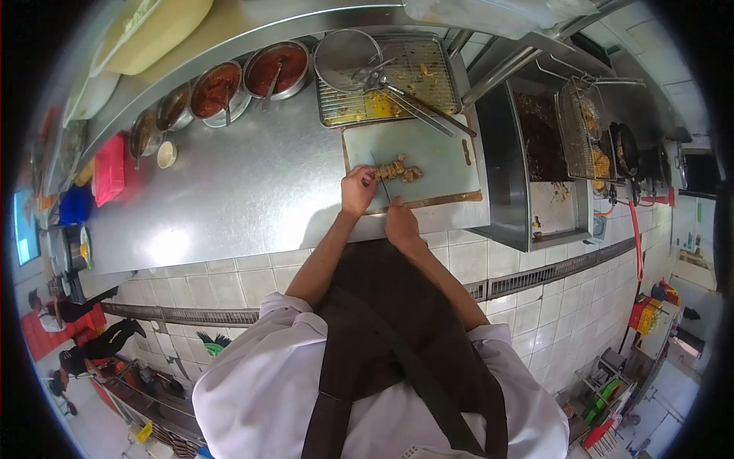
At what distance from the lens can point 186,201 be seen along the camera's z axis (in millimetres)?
608

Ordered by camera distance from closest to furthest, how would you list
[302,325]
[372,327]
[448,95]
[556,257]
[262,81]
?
1. [302,325]
2. [372,327]
3. [262,81]
4. [448,95]
5. [556,257]

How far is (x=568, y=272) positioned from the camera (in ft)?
5.260

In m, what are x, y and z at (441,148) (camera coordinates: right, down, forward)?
(0.190, -0.251, 0.601)

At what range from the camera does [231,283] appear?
1.551m

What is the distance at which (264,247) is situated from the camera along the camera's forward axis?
642 millimetres

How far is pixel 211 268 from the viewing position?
155.6cm

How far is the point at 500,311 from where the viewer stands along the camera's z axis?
5.367ft

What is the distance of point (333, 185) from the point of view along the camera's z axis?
0.613m

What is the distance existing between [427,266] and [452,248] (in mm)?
1143

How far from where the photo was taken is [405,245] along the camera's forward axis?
0.516m

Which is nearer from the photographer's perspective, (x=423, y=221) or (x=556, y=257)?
(x=423, y=221)

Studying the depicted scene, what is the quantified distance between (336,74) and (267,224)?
1.546 feet

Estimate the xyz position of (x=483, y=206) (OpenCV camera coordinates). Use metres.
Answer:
(0.327, -0.095, 0.638)

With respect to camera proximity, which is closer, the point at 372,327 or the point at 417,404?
the point at 417,404

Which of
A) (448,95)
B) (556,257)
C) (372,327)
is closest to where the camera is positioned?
(372,327)

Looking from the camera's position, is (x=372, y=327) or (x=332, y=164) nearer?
(x=372, y=327)

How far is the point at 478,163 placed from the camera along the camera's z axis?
614mm

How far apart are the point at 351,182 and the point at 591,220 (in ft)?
3.104

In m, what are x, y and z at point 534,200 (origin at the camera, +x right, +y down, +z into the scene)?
(0.592, -0.138, 0.705)

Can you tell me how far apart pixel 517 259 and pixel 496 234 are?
1.010 metres

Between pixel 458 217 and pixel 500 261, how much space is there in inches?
46.53

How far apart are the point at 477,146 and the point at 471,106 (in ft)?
0.417
